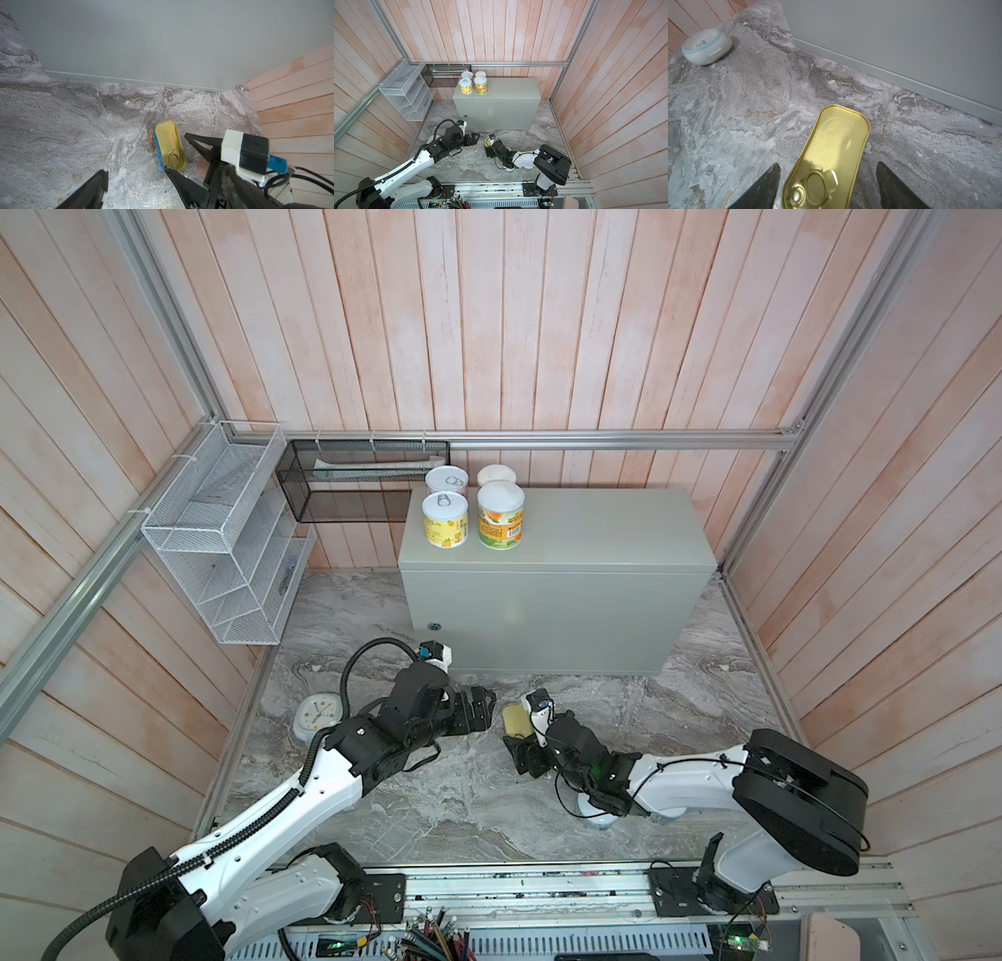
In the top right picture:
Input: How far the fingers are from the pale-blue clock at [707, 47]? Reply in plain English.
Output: Straight-line range from the fingertips to the pale-blue clock at [707, 47]: 37.3 cm.
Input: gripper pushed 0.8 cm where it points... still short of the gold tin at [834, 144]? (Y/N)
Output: Y
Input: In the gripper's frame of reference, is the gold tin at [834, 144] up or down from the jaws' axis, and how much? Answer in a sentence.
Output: For the arm to point straight at the gold tin at [834, 144], its up/down shift in the gripper's own frame is 0.3 cm up.
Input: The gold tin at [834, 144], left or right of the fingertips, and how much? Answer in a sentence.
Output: I need to move sideways to line up with the gold tin at [834, 144], and the move is 0.8 cm right.
